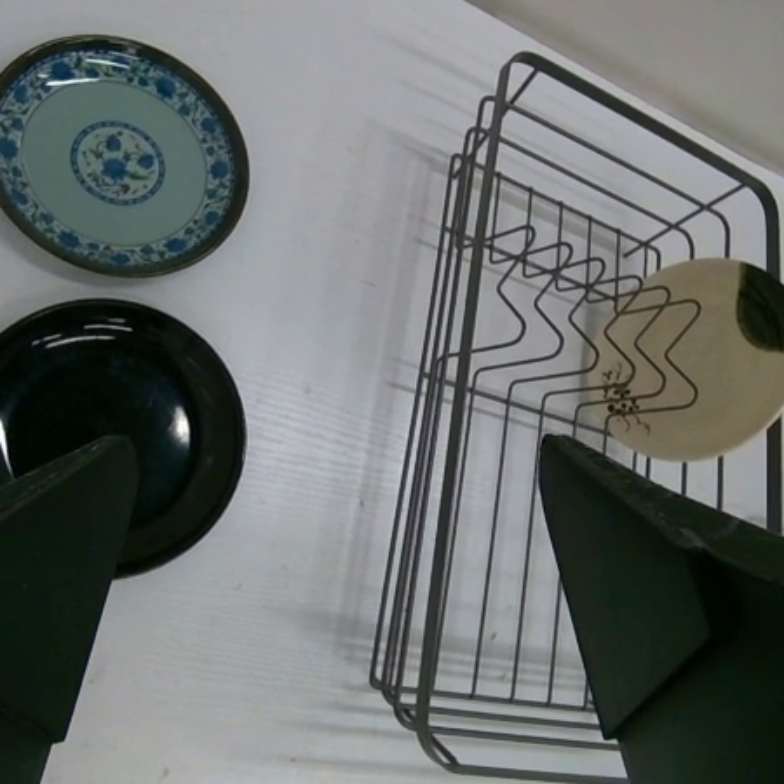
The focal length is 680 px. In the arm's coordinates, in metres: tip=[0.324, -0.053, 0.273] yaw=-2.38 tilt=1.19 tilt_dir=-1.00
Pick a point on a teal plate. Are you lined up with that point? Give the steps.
Teal plate: pixel (115, 161)
Spot straight below the gripper: (150, 515)
Gap right in the picture: about -0.035 m
Gap up in the picture: about 0.205 m
Picture right, in the arm's axes = (cos(yaw), sin(yaw)) = (cos(-2.38), sin(-2.38)) = (-0.724, -0.690)
Picture up, in the arm's axes = (-sin(yaw), cos(yaw)) = (0.690, -0.724)
Move = gap right * picture right + gap up * picture up = -0.035 * (-0.724, -0.690) + 0.205 * (0.690, -0.724) = (0.167, -0.124) m
New position = tip + move = (0.324, -0.053) + (0.167, -0.124) = (0.491, -0.177) m
Length of the move = sqrt(0.167^2 + (-0.124)^2) = 0.208 m
Lined up (within 0.02 m)? 0.208 >= 0.02, so no
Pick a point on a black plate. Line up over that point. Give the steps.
Black plate: pixel (87, 370)
Spot straight below the gripper: (150, 515)
Gap right in the picture: about -0.039 m
Gap up in the picture: about 0.077 m
Picture right, in the arm's axes = (cos(yaw), sin(yaw)) = (cos(-2.38), sin(-2.38)) = (-0.724, -0.690)
Picture up, in the arm's axes = (-sin(yaw), cos(yaw)) = (0.690, -0.724)
Move = gap right * picture right + gap up * picture up = -0.039 * (-0.724, -0.690) + 0.077 * (0.690, -0.724) = (0.081, -0.029) m
New position = tip + move = (0.324, -0.053) + (0.081, -0.029) = (0.405, -0.082) m
Length of the move = sqrt(0.081^2 + (-0.029)^2) = 0.086 m
Lined up already (within 0.02 m)? 0.086 >= 0.02, so no
